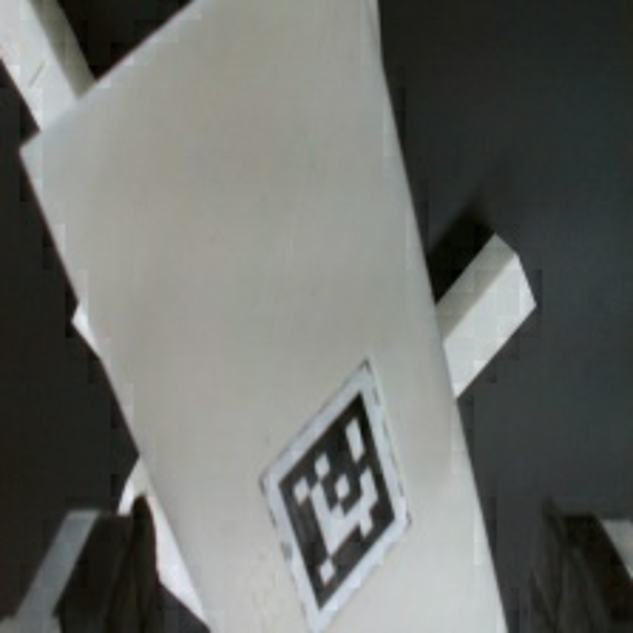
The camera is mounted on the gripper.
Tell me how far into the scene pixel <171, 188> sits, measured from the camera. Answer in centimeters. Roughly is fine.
8
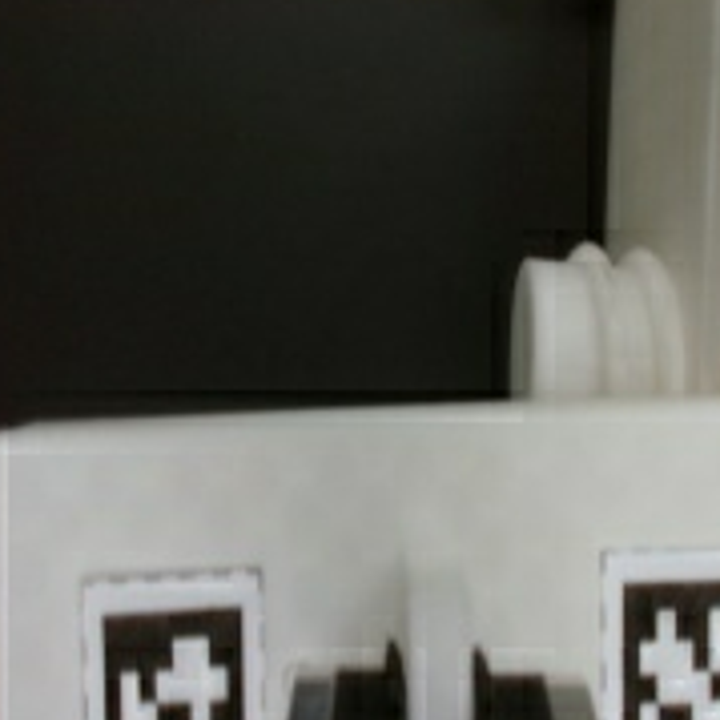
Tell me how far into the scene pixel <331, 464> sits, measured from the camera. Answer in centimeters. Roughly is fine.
11
